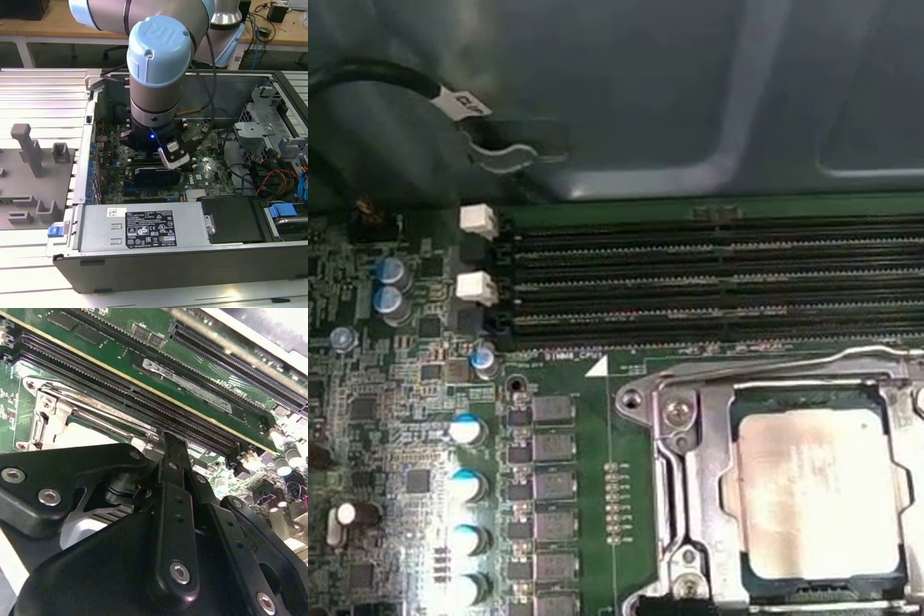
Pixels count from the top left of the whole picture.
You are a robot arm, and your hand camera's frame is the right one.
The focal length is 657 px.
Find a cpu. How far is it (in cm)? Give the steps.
Location: (817, 497)
Edges: (811, 408), (811, 579)
Size in the image = 579 - 408 = 171 px
True size: about 4.5 cm
Distance = focal length * true size / size in the image = 657 * 4.5 / 171 = 17.3 cm
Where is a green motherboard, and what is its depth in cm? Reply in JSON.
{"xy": [375, 466], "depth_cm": 18.2}
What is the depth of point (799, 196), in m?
0.204
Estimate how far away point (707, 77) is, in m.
0.159
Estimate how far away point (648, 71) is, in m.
0.157
